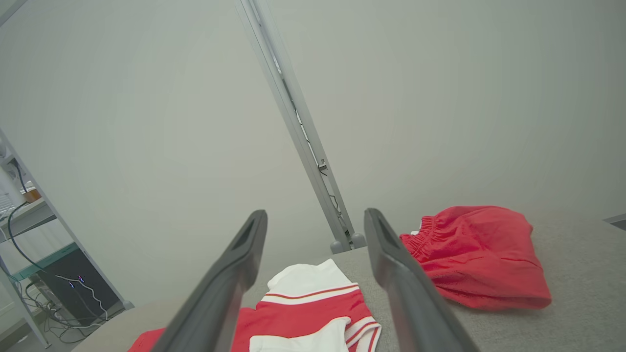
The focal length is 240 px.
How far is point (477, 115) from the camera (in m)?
0.599
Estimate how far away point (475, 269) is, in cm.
23.7
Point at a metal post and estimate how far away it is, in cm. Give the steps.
Position in the image: (266, 40)
Edge pixels: (287, 127), (311, 117)
Apparent span = sqrt((311 - 287)**2 + (127 - 117)**2) = 26 px
True span ~ 7.1 cm
Distance from the camera = focal length * true span / apparent span = 240 * 7.1 / 26 = 65.5 cm
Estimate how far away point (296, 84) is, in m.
0.638
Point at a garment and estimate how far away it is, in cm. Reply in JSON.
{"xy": [470, 246], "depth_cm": 25.9}
